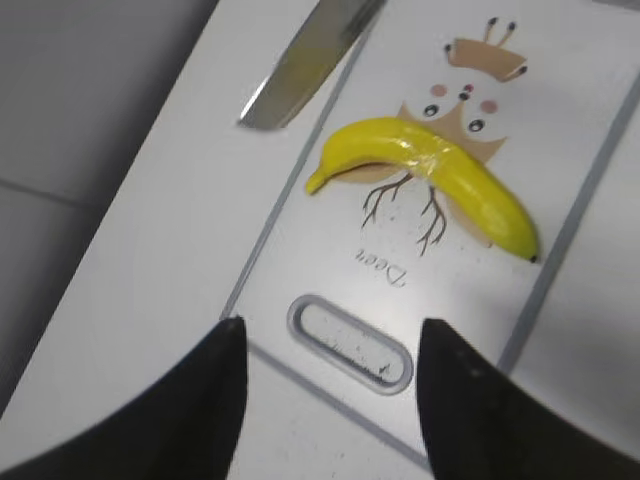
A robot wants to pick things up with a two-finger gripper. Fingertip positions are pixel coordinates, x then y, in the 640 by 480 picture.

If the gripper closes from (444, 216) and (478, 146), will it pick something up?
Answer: Yes

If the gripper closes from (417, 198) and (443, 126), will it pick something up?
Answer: Yes

